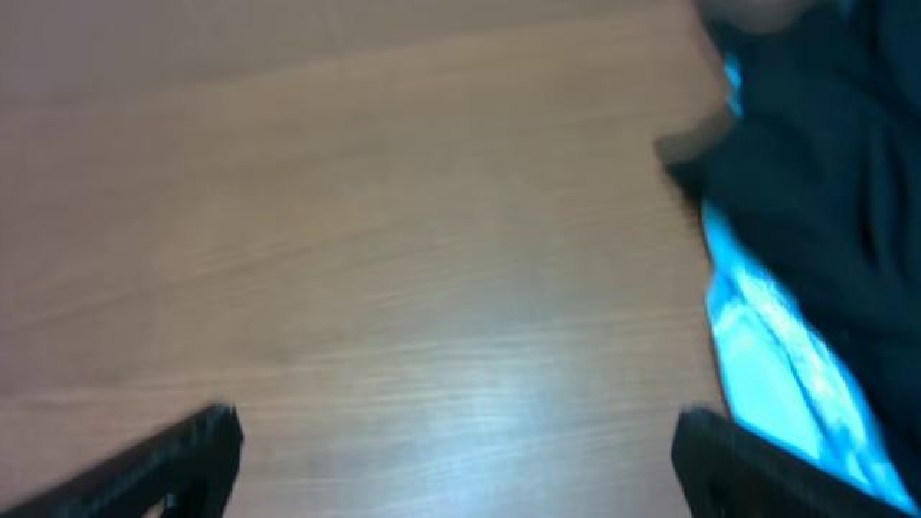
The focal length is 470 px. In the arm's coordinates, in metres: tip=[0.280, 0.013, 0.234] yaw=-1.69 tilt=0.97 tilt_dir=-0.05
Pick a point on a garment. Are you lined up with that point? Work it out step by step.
Garment: pixel (808, 177)
Spot straight below the gripper: (493, 501)
Error right in the image: about 0.257 m
Error up in the image: about 0.224 m
Image right, in the arm's axes = (cos(yaw), sin(yaw)) = (cos(-1.69), sin(-1.69)) = (-0.119, -0.993)
Image up, in the arm's axes = (-sin(yaw), cos(yaw)) = (0.993, -0.119)
Move = error right * image right + error up * image up = 0.257 * (-0.119, -0.993) + 0.224 * (0.993, -0.119) = (0.192, -0.282) m
Goal = tip + move = (0.280, 0.013) + (0.192, -0.282) = (0.472, -0.269) m
Distance to move = sqrt(0.192^2 + (-0.282)^2) = 0.341 m
Lined up (within 0.02 m)? 0.341 >= 0.02, so no
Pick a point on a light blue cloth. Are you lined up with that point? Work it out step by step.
Light blue cloth: pixel (795, 396)
Spot straight below the gripper: (493, 501)
Error right in the image: about 0.203 m
Error up in the image: about 0.061 m
Image right, in the arm's axes = (cos(yaw), sin(yaw)) = (cos(-1.69), sin(-1.69)) = (-0.119, -0.993)
Image up, in the arm's axes = (-sin(yaw), cos(yaw)) = (0.993, -0.119)
Move = error right * image right + error up * image up = 0.203 * (-0.119, -0.993) + 0.061 * (0.993, -0.119) = (0.036, -0.209) m
Goal = tip + move = (0.280, 0.013) + (0.036, -0.209) = (0.316, -0.196) m
Distance to move = sqrt(0.036^2 + (-0.209)^2) = 0.212 m
Lined up (within 0.02 m)? 0.212 >= 0.02, so no
